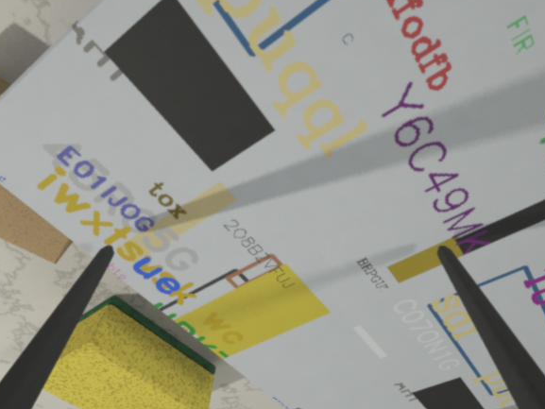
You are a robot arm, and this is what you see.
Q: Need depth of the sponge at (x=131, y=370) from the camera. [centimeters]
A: 21
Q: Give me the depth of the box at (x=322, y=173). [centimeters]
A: 9
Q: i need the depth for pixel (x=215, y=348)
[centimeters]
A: 13
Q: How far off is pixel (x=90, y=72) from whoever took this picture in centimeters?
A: 8
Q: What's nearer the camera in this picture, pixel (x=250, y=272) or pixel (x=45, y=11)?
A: pixel (x=250, y=272)
